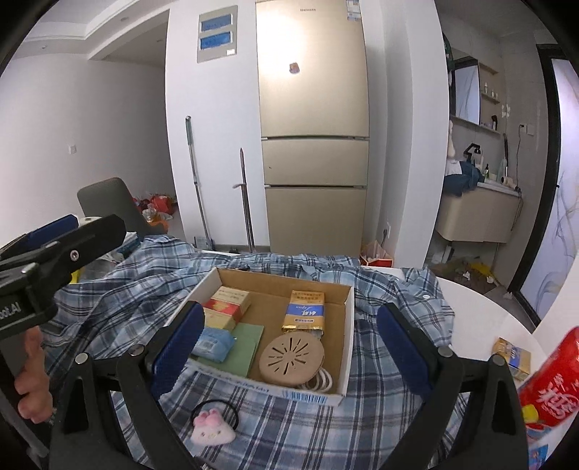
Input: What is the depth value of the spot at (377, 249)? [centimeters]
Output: 145.0 cm
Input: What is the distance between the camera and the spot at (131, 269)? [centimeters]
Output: 39.4 cm
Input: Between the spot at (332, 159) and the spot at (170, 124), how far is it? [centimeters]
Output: 138.7 cm
